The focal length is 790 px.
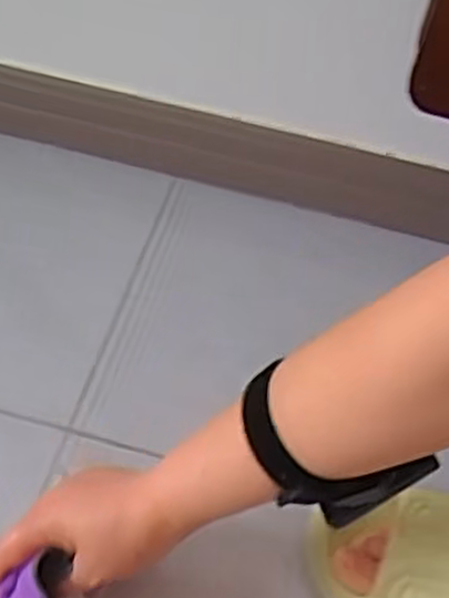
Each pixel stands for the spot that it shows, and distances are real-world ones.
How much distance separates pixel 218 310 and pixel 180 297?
0.038 m

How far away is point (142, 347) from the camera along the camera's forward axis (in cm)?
68.9

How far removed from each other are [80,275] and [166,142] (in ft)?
0.519

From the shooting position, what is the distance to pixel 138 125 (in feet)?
2.557

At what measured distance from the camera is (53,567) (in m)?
0.461

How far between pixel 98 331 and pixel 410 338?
1.412ft

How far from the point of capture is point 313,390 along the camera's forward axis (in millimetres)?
351

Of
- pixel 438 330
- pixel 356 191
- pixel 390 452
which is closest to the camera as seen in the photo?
pixel 438 330

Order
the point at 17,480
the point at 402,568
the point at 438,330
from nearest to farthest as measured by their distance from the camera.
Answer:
the point at 438,330 → the point at 402,568 → the point at 17,480

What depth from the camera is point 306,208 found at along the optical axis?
2.641ft

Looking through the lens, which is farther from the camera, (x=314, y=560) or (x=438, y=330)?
(x=314, y=560)

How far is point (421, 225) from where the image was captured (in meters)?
0.791

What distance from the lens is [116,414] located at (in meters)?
0.629

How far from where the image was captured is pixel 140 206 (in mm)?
786

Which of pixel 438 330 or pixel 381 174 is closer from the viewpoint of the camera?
pixel 438 330

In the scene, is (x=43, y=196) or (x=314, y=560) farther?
(x=43, y=196)

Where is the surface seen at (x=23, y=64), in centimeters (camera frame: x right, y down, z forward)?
(-19.5, -22.6, 77.6)

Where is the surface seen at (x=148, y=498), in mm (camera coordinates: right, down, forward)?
(-43, 113, 434)

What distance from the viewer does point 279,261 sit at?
77.5 cm

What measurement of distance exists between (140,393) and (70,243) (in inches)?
7.07

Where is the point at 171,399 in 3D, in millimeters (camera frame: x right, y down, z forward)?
(-45, 85, 662)

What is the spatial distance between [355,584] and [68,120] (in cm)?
52.6

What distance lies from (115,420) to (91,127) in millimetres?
322
